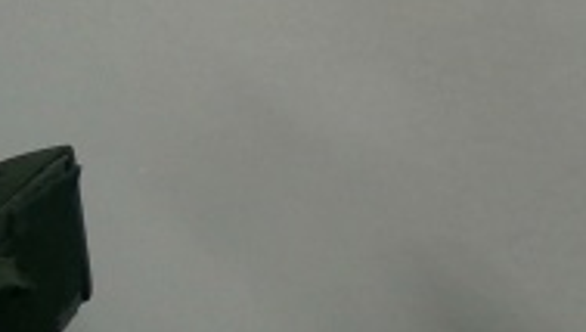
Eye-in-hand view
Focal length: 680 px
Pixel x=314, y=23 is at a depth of 19.1 cm.
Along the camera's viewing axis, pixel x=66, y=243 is 8.4 cm out.
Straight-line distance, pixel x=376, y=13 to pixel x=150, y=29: 6.6 cm.
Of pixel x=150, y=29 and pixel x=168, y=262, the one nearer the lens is pixel x=168, y=262.
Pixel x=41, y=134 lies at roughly 18.9 cm from the camera.
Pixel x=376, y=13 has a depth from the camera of 18.9 cm.
